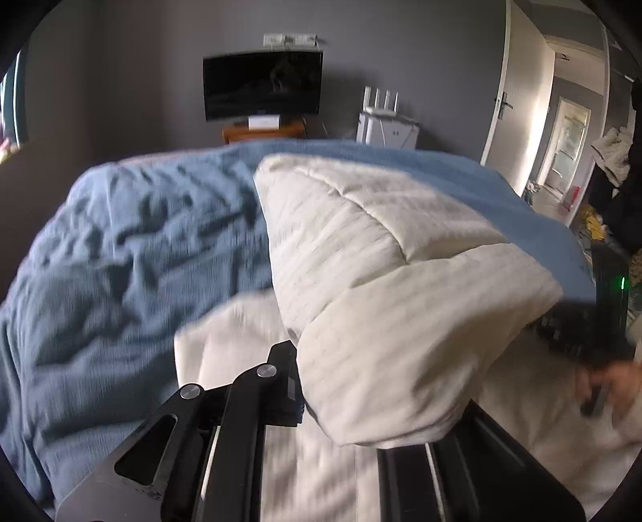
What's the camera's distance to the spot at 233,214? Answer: 42.1 cm
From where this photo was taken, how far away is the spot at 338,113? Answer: 145.3 cm
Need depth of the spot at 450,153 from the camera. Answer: 171.3 cm
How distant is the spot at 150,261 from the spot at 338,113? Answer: 156.5 cm
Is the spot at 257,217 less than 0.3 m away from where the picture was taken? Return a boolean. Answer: false
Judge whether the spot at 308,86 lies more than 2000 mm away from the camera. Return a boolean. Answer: false
